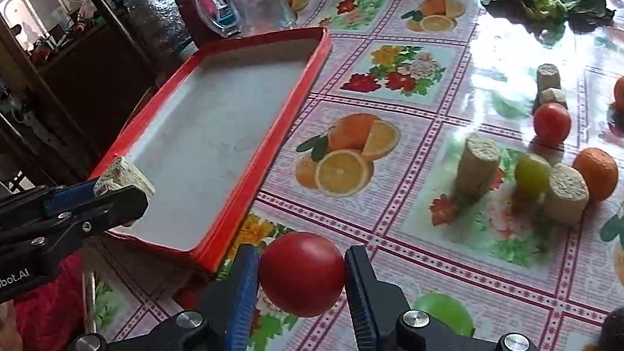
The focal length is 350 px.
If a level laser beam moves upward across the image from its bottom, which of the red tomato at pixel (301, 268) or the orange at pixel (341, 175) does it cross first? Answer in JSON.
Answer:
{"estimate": "the red tomato"}
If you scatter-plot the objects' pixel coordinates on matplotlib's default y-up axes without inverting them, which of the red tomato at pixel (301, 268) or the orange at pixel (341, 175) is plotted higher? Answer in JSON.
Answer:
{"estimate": "the red tomato"}
